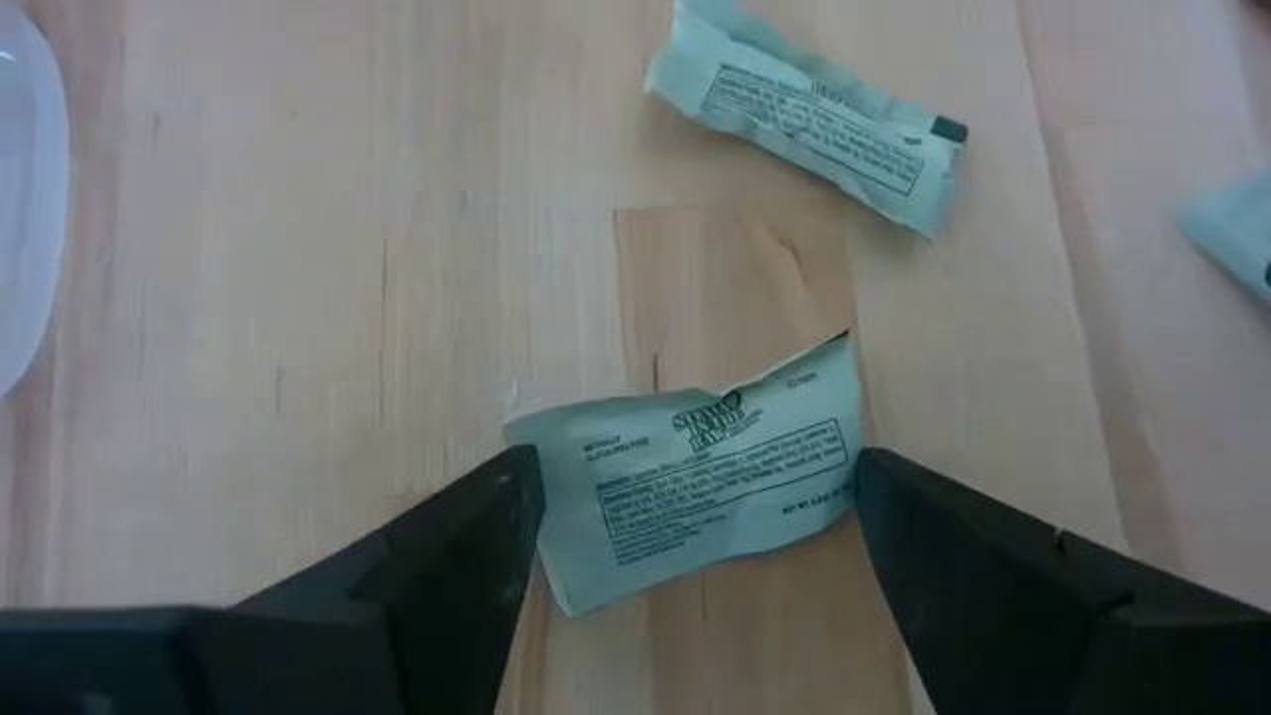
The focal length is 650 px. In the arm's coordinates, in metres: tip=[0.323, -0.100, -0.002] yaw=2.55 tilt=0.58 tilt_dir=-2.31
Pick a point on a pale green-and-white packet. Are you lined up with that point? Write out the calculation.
Pale green-and-white packet: pixel (696, 477)
Spot straight below the gripper: (700, 476)
Gap right in the image ≈ -0.001 m
Gap up in the image ≈ 0.000 m
Image right, in the arm's axes = (cos(yaw), sin(yaw)) = (cos(2.55), sin(2.55)) = (-0.830, 0.558)
Image up, in the arm's axes = (-sin(yaw), cos(yaw)) = (-0.558, -0.830)
Move = gap right × image right + gap up × image up = -0.001 × (-0.830, 0.558) + 0.000 × (-0.558, -0.830) = (0.001, -0.001) m
Target = tip + move = (0.323, -0.100) + (0.001, -0.001) = (0.324, -0.101) m
Distance to move = √(0.001² + (-0.001)²) = 0.001 m
Lined up (within 0.02 m)? 0.001 < 0.02, so yes
